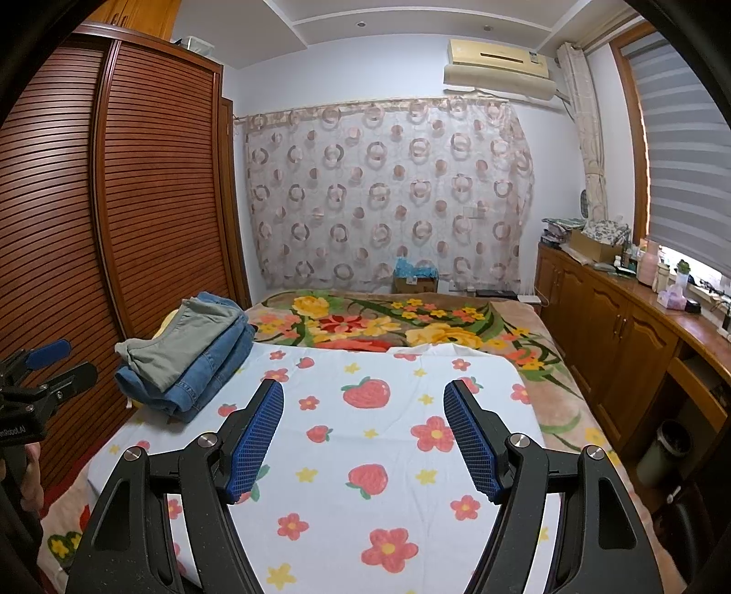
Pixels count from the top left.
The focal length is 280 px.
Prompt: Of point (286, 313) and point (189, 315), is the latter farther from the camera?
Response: no

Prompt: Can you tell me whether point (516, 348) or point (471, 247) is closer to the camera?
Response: point (516, 348)

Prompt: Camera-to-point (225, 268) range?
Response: 4.6ft

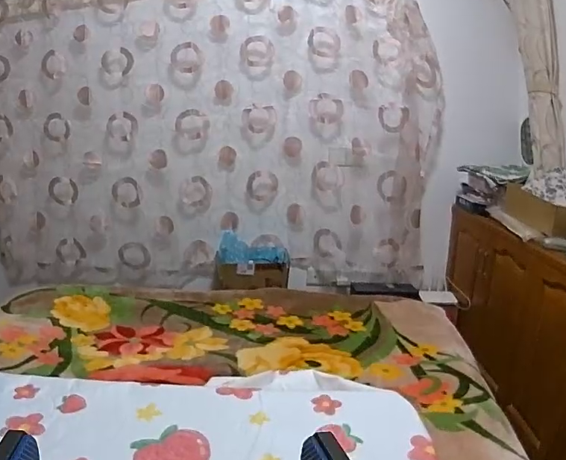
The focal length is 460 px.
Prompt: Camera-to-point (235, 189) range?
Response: 7.4ft

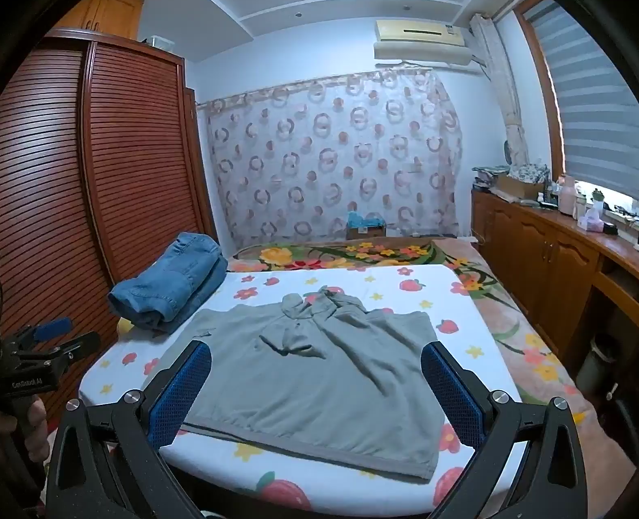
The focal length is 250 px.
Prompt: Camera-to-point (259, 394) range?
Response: 0.9ft

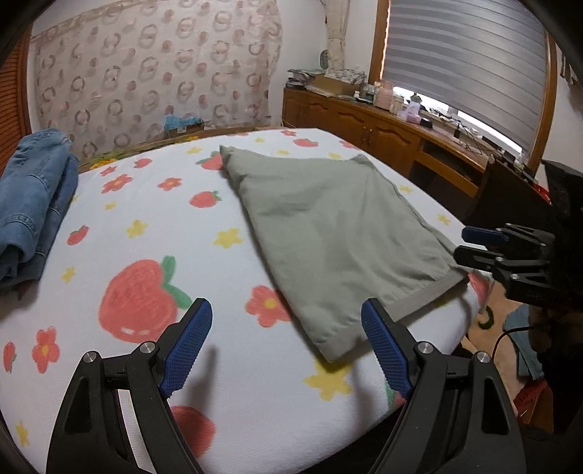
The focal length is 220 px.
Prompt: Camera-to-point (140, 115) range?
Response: 4.5ft

